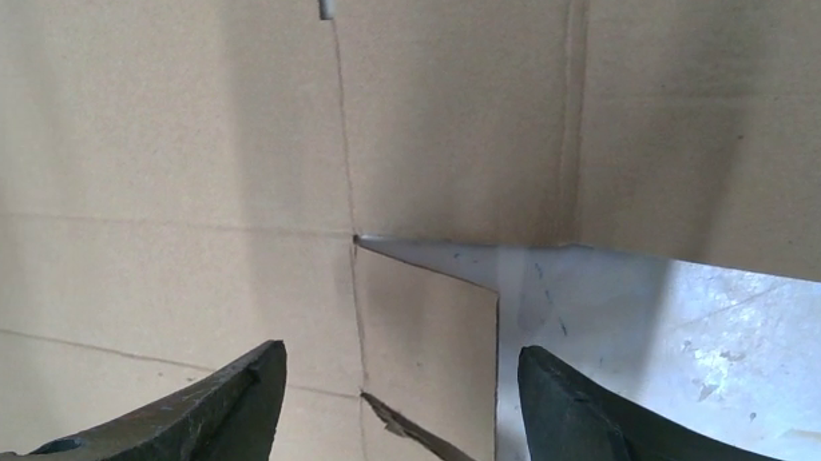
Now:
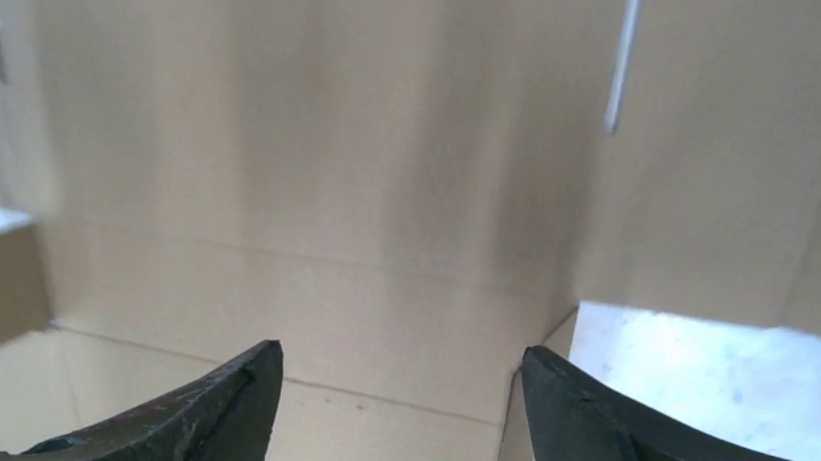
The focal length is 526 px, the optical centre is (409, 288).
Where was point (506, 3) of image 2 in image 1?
out of view
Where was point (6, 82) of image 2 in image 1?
out of view
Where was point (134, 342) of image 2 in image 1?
out of view
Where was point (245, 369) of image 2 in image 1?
on the gripper
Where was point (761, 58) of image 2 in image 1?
out of view
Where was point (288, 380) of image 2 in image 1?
[123, 353]
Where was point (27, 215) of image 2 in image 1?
out of view
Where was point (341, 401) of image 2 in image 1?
[173, 373]
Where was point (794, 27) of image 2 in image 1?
out of view
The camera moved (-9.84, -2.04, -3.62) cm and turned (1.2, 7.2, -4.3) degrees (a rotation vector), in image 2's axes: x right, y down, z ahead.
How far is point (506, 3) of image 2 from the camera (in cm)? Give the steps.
Same point in image 1: out of view, so can't triangulate
Estimated depth ≈ 16.9 cm
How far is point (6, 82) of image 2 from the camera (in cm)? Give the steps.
Same point in image 1: out of view, so can't triangulate
Estimated depth ≈ 23.3 cm
